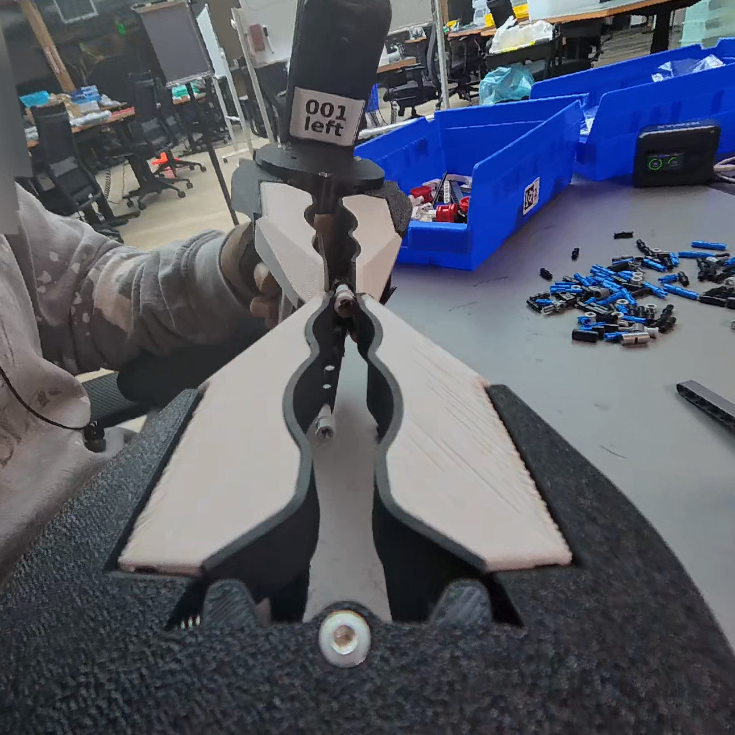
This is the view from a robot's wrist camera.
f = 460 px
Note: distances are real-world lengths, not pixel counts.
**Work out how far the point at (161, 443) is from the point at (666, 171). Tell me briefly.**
Straight line: 61.7 cm.

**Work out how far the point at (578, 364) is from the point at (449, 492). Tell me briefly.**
Straight line: 27.2 cm.

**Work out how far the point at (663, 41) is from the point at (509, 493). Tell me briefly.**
Straight line: 373.3 cm.

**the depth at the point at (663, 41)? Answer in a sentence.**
The point at (663, 41) sits about 271.3 cm away.

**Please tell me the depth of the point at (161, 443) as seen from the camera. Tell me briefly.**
About 8.2 cm.

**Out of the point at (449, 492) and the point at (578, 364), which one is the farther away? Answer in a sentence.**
The point at (578, 364) lies farther out.

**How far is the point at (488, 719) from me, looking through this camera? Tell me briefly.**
Roughly 4.8 cm.

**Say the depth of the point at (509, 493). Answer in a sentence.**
It's 7.6 cm away.

